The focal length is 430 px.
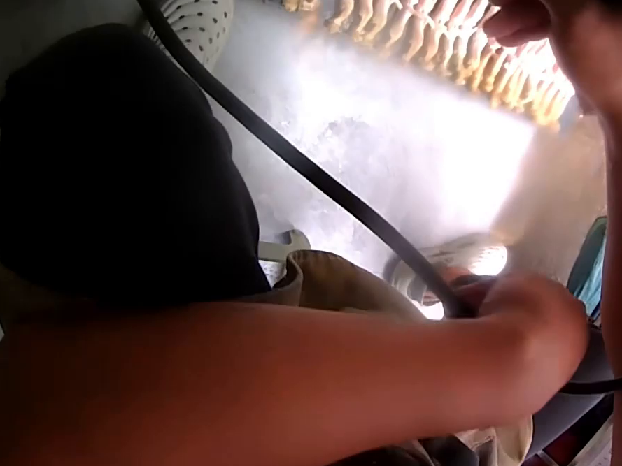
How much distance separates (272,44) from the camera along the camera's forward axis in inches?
23.52

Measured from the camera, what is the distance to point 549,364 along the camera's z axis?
0.191 meters

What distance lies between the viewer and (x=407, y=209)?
80.6 centimetres

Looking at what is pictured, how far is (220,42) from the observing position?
0.512m

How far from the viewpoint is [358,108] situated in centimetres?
68.8

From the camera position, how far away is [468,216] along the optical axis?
2.851 ft

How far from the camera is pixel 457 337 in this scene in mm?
181

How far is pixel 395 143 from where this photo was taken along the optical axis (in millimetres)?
736
